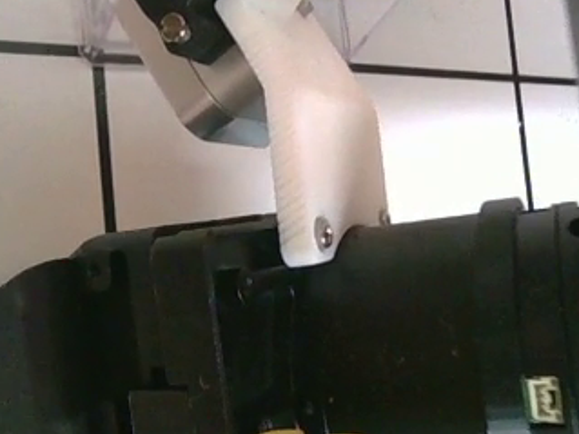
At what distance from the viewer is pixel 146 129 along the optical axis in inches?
9.43

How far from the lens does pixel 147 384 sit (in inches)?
4.73

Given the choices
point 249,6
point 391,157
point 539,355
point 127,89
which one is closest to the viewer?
point 539,355

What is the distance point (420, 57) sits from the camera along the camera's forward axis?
12.03 inches

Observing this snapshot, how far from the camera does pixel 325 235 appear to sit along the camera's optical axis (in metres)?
0.13

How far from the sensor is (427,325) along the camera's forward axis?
11.7cm

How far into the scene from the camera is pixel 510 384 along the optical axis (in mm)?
109

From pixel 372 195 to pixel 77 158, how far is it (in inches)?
4.39

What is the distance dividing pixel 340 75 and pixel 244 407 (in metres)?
0.07

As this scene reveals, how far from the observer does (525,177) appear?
334 millimetres

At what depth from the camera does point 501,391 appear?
11.0cm

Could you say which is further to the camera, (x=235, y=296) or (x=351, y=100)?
(x=351, y=100)

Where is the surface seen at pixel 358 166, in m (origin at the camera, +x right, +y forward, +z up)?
(0.014, 0.148, 0.011)

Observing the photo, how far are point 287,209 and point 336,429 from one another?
3.8cm

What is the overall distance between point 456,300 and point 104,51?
6.29 inches

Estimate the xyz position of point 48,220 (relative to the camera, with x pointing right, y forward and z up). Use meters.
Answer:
(-0.074, 0.221, -0.001)

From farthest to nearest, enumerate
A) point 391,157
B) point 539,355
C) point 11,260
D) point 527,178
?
point 527,178 > point 391,157 > point 11,260 > point 539,355

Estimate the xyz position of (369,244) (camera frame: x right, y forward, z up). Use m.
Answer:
(0.015, 0.130, -0.005)

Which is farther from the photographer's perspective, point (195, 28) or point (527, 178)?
point (527, 178)

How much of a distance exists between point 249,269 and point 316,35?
0.06m

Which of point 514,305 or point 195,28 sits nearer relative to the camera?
point 514,305

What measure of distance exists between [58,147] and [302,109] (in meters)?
0.12

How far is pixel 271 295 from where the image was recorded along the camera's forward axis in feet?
0.40
